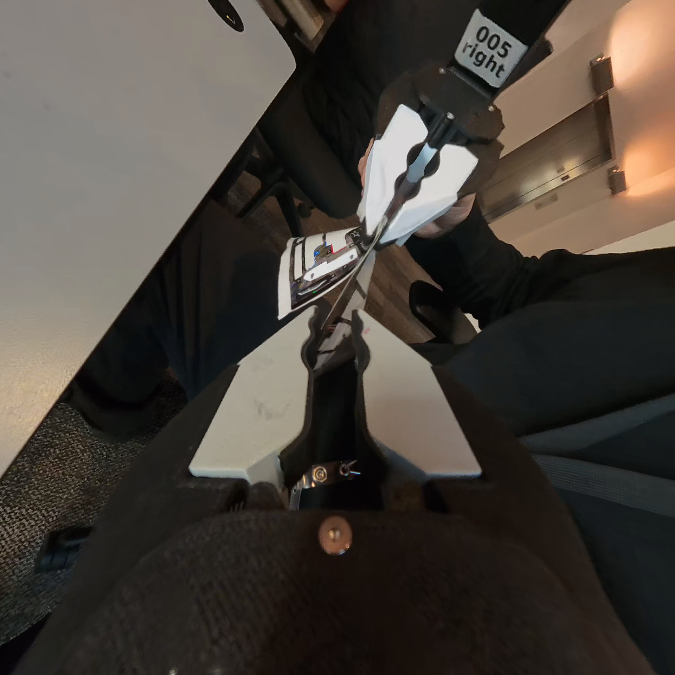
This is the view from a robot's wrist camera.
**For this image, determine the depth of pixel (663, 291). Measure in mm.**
~221 mm

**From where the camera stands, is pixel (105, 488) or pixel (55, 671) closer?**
Pixel (55, 671)

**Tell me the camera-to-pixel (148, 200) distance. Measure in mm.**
~134 mm

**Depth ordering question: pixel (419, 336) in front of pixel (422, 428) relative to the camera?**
No

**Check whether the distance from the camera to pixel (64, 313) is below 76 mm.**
No

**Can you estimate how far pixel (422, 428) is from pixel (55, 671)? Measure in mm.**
~73 mm

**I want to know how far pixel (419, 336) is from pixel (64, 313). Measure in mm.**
~1993 mm

